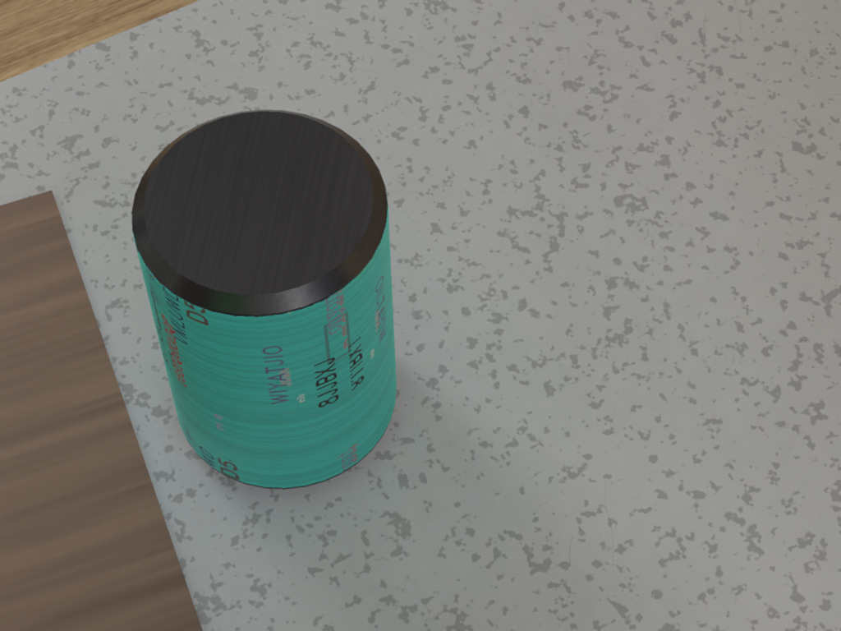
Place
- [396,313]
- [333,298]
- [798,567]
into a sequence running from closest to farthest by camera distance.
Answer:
1. [333,298]
2. [798,567]
3. [396,313]

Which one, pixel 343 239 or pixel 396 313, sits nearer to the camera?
pixel 343 239

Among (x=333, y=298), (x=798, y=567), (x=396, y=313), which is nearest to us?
(x=333, y=298)

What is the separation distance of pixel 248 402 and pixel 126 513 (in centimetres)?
7.2

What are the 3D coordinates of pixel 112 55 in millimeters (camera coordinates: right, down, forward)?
(-118, -100, 701)

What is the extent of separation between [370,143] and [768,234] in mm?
149

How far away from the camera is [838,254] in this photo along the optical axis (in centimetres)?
64.5

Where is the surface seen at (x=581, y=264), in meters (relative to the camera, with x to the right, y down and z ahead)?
(0.057, -0.018, 0.644)

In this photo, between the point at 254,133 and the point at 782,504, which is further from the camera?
the point at 782,504

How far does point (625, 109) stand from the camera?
26.90 inches

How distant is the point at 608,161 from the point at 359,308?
17.5cm

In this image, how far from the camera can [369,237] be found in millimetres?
518

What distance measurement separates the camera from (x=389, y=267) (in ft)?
1.79

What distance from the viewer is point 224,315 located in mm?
509

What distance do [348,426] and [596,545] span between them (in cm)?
8.8

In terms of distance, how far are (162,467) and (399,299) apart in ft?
0.34

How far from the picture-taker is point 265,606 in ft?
1.88

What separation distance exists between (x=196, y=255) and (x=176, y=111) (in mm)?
184

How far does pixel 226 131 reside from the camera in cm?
53.8

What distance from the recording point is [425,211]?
0.66 meters

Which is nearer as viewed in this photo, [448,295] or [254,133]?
[254,133]

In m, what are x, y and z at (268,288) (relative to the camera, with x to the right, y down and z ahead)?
(-0.042, -0.007, 0.507)

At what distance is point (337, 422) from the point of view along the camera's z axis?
0.57m
